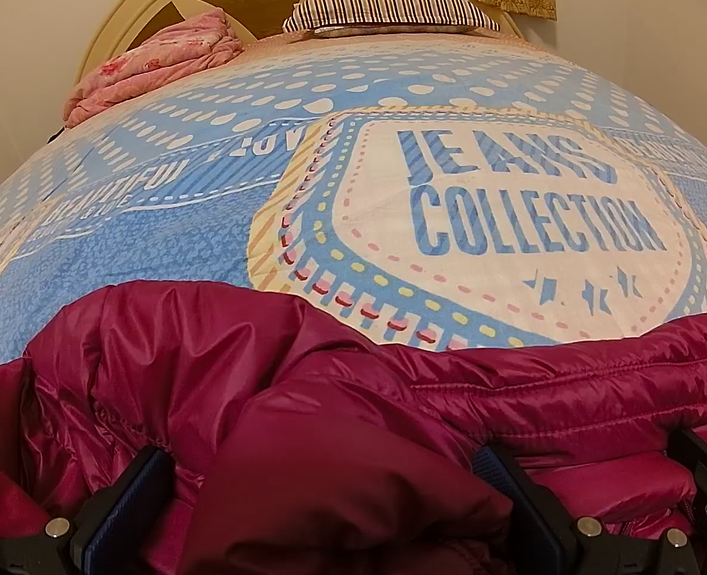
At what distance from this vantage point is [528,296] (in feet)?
0.483

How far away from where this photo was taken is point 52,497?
0.242 ft

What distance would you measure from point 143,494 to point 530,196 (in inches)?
9.12

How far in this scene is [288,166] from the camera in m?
0.245

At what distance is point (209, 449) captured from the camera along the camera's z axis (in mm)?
80

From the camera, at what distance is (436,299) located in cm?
14.9

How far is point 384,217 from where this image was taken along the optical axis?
0.618 ft

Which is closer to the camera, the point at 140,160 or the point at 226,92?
the point at 140,160

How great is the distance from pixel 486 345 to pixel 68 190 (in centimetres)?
45.3

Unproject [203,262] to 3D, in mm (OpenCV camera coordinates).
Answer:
(-76, -15, 178)

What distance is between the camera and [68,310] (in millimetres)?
99

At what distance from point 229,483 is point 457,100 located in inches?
15.37

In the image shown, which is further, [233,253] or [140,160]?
[140,160]

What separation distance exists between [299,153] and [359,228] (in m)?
0.110

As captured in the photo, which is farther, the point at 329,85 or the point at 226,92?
the point at 226,92

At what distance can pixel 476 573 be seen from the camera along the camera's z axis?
0.063 m

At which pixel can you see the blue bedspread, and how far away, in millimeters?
[172, 242], 195 millimeters

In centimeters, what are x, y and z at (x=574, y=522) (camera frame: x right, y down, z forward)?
(5.1, 4.9, 5.9)
